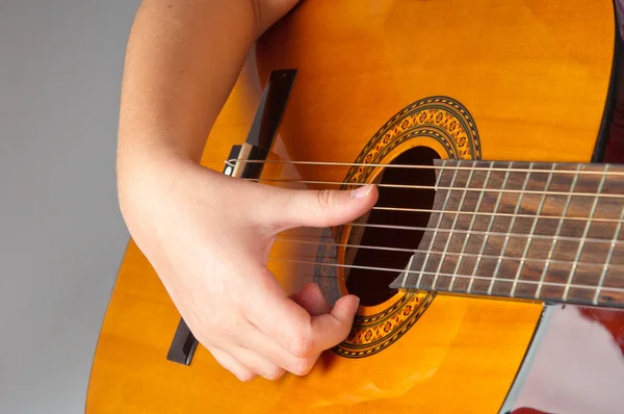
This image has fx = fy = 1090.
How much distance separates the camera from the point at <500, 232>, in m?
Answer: about 0.409m
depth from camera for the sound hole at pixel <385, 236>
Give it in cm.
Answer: about 51.1cm
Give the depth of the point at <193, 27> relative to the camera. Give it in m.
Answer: about 0.527m
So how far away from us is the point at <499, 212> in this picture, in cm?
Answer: about 41.2cm
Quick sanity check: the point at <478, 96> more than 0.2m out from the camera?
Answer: yes
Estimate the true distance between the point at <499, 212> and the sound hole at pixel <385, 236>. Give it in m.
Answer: about 0.106m
